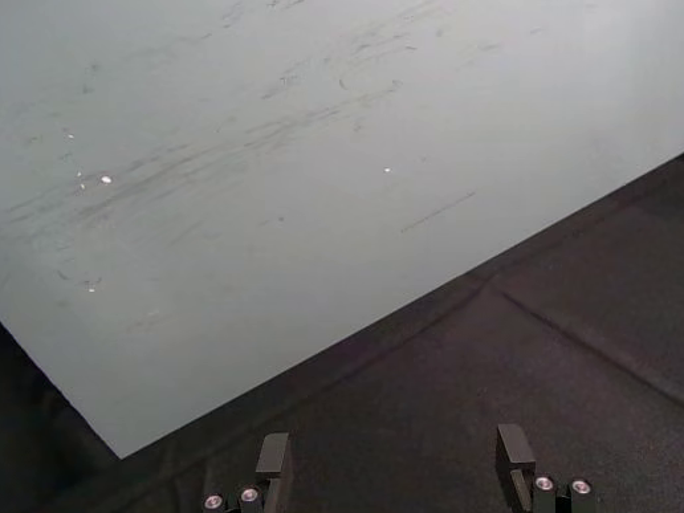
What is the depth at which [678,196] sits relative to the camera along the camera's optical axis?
0.546 m

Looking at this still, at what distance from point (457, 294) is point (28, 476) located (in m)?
0.529

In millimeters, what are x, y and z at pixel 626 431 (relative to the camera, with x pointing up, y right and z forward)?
(-114, 185, 330)

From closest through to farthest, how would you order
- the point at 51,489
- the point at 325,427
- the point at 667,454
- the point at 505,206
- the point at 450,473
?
the point at 667,454 → the point at 450,473 → the point at 325,427 → the point at 51,489 → the point at 505,206

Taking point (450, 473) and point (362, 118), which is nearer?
point (450, 473)

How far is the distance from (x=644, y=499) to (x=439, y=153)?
19.68 inches

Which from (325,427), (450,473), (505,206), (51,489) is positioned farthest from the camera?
(505,206)

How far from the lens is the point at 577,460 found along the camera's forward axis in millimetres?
328

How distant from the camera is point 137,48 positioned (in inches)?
23.46

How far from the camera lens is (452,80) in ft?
2.200

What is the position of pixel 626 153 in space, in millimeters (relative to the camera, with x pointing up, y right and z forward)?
(162, 443, 787)

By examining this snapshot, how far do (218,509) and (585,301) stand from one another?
16.12 inches

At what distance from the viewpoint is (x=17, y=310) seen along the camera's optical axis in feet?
2.146

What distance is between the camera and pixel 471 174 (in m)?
0.719

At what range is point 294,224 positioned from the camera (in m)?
0.681

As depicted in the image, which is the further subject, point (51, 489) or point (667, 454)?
point (51, 489)

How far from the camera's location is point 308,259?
700 millimetres

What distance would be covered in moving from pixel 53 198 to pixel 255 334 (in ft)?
0.957

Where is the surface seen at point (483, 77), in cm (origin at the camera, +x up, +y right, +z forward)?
(23.7, 18.7, 68.0)

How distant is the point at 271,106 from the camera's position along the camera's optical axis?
63.2cm

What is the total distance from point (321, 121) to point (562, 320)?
0.367 meters

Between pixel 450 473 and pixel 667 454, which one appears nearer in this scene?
pixel 667 454

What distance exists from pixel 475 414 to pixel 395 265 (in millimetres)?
343
